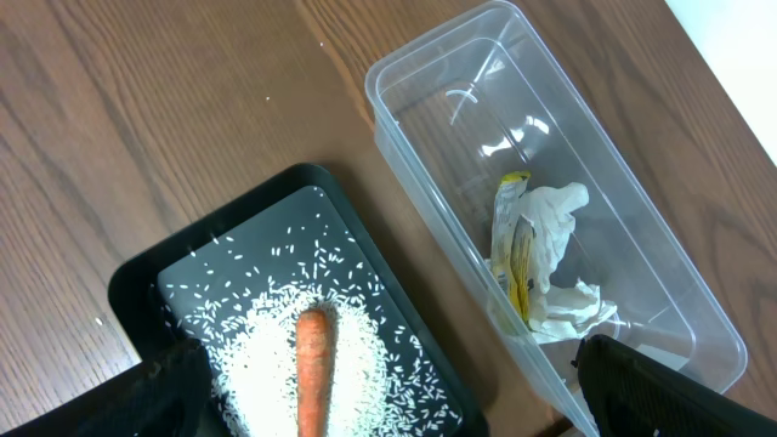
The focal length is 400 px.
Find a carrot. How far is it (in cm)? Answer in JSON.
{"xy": [313, 344], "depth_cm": 31.1}
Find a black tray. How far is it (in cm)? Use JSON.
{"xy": [147, 310], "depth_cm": 31.8}
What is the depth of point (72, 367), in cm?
31.0
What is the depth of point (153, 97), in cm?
34.4
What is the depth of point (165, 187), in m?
0.34
